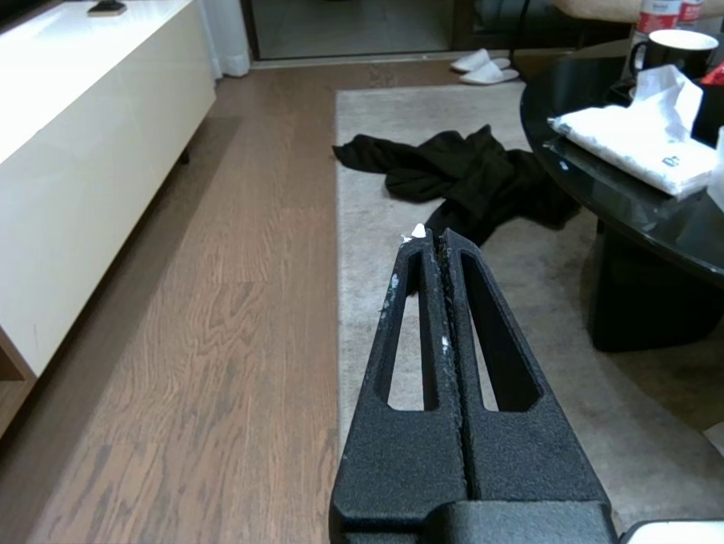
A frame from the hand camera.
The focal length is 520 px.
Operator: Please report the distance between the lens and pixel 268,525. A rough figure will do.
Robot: ~75cm.
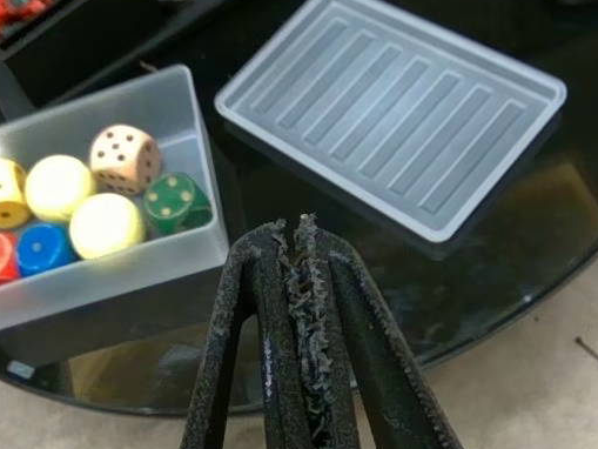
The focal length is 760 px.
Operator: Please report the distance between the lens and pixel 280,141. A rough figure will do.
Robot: ~70cm.
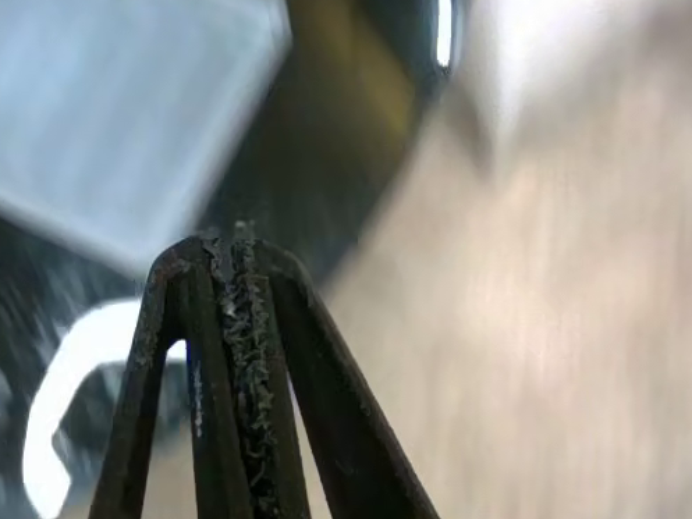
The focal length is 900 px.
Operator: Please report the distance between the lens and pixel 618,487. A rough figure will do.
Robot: ~94cm.
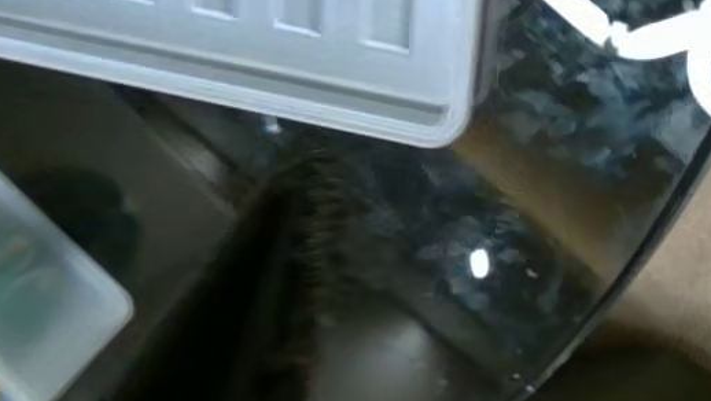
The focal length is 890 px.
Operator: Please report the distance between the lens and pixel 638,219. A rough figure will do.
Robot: ~30cm.
